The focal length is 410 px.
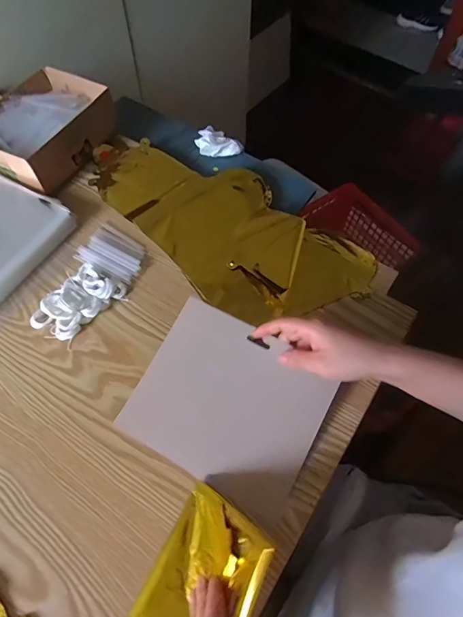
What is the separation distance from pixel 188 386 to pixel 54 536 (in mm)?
188

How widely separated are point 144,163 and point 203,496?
0.486m

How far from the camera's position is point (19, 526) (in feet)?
1.281

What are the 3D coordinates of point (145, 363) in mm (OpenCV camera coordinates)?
(-100, 64, 474)

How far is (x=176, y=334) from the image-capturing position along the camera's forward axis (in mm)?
443

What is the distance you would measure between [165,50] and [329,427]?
1.476 metres

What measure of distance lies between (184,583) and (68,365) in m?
0.256

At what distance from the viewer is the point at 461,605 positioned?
23.4cm

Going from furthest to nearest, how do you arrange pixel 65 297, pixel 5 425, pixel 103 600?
pixel 65 297, pixel 5 425, pixel 103 600

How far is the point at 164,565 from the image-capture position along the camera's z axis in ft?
1.216

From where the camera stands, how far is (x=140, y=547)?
15.05 inches

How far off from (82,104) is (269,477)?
2.031 ft

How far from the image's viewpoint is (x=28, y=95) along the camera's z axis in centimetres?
61.8

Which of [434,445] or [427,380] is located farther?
[434,445]

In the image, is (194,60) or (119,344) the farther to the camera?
(194,60)

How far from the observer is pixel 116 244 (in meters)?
0.555

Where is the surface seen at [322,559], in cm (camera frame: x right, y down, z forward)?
(10.4, 28.6, 46.4)

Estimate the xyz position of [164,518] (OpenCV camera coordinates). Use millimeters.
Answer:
(-65, 203, 393)

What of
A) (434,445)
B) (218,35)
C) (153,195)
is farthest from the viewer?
(218,35)

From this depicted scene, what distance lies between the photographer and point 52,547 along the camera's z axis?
1.255ft

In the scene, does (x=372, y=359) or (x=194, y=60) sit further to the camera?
(x=194, y=60)

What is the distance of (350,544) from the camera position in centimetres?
45.4

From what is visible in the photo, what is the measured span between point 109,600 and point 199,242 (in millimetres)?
409
